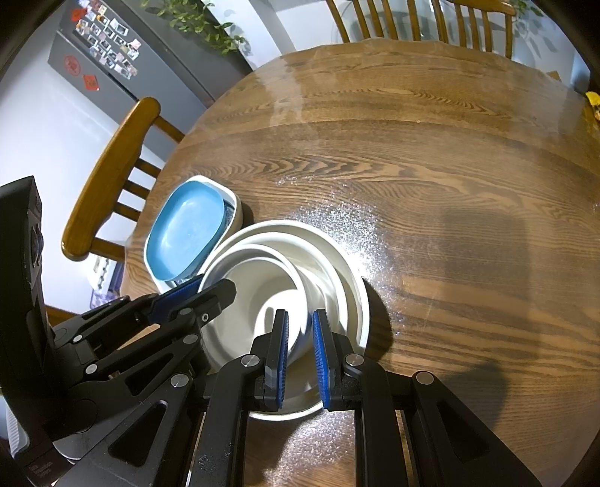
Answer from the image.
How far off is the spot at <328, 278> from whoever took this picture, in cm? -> 13.3
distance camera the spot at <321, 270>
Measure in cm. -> 13.6
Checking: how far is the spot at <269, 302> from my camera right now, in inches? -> 6.8
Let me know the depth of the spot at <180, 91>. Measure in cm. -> 81.6
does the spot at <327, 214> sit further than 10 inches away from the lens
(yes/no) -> no
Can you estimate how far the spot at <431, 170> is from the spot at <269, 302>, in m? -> 0.197
